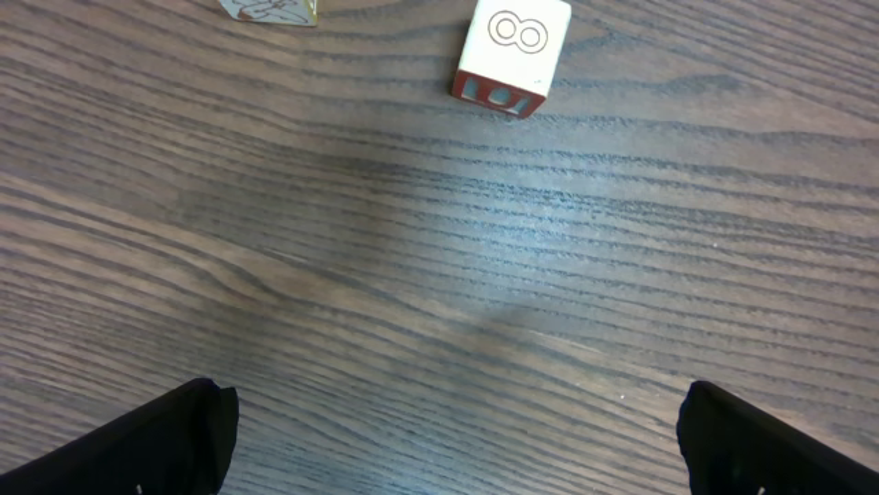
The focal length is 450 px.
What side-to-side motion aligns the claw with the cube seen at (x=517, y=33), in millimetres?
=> 24 millimetres to the right
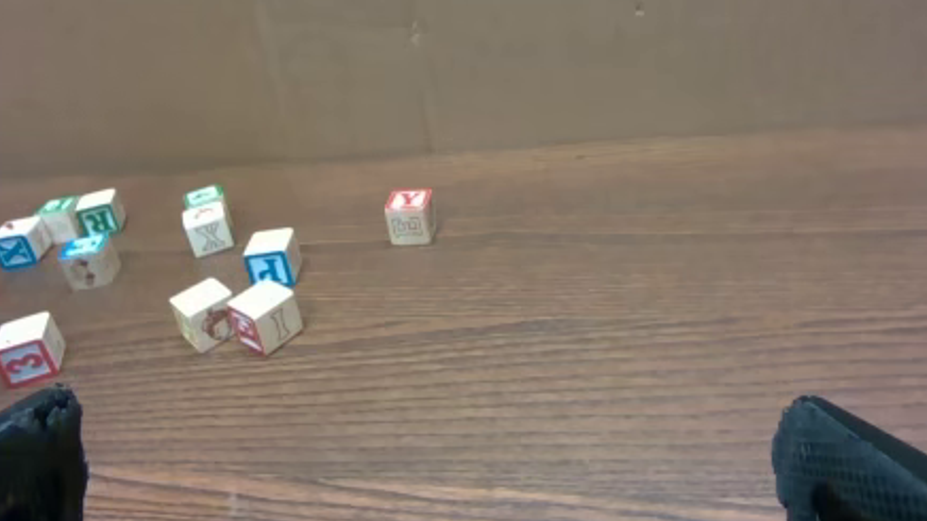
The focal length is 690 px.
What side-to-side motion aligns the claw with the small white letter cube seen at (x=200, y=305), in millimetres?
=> 154 millimetres to the left
